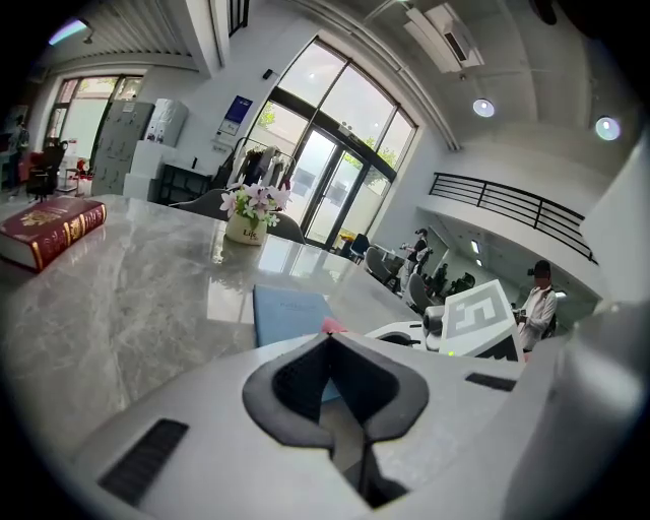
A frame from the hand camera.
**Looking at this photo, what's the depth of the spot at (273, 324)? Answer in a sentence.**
The spot at (273, 324) lies at roughly 0.21 m from the camera.

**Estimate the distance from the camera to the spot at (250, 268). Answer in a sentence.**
The distance between the lens and the spot at (250, 268) is 0.33 m.

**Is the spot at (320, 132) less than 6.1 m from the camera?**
yes

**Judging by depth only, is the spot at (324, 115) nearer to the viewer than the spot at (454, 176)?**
yes

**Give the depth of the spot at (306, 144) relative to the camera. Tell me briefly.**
The depth of the spot at (306, 144) is 2.66 m.

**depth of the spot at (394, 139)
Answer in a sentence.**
The spot at (394, 139) appears at a camera distance of 3.21 m.

